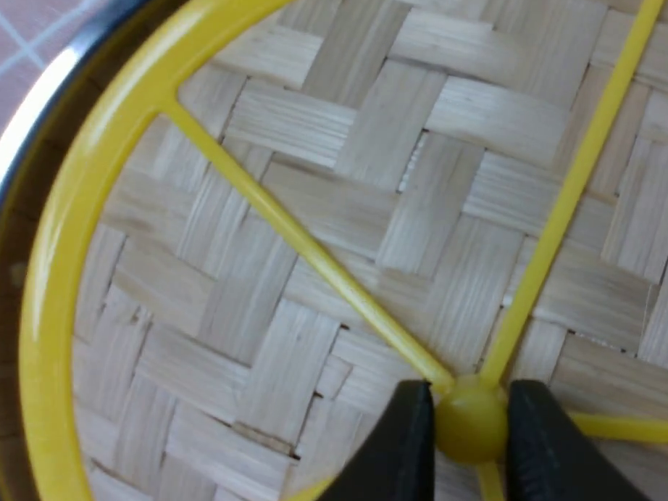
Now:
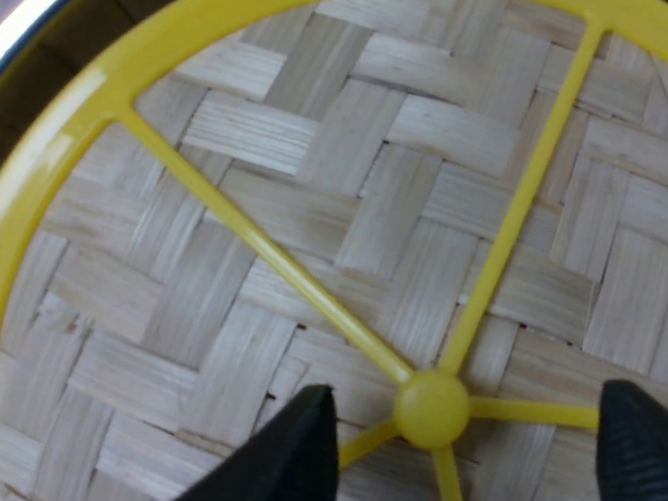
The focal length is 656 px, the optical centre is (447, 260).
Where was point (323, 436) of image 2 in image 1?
on the gripper
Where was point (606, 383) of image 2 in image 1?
on the gripper
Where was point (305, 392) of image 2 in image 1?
on the gripper
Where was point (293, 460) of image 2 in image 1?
on the gripper
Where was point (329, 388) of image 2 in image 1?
on the gripper
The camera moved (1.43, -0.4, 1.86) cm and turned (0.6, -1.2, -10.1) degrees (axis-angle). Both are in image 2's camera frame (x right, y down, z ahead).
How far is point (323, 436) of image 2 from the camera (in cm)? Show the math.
In image 1: it moves with the camera, so can't triangulate
Estimated depth ≈ 10.4 cm
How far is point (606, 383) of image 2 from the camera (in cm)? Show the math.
In image 1: it moves with the camera, so can't triangulate
Estimated depth ≈ 11.4 cm
